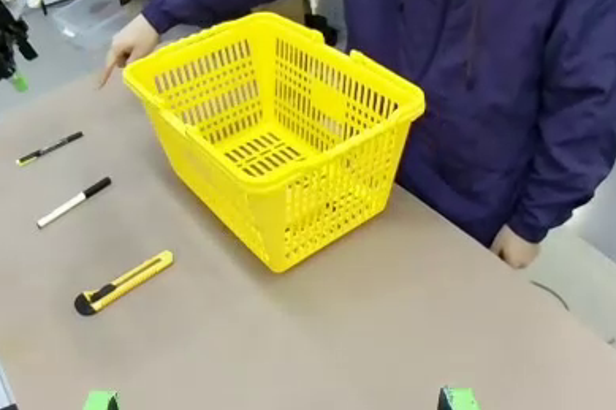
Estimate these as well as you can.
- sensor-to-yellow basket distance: 0.926 metres
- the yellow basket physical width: 0.312 metres
